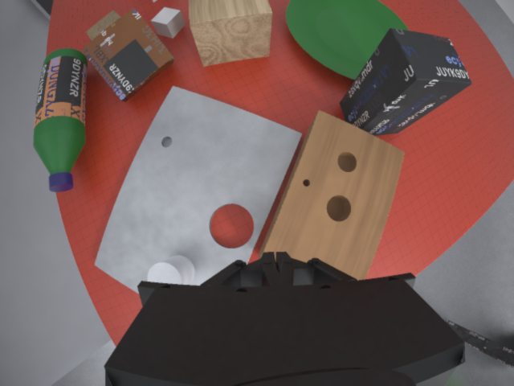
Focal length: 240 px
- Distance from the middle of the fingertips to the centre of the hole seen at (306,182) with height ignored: 6.2 cm
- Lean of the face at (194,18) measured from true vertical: 89 degrees
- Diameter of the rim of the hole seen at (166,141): 1.2 cm
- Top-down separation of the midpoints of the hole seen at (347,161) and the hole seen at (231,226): 11.6 cm
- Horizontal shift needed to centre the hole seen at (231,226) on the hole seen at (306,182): 7.4 cm
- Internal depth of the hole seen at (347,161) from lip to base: 1.3 cm
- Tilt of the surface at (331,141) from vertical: 90 degrees
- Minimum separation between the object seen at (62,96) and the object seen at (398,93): 29.0 cm
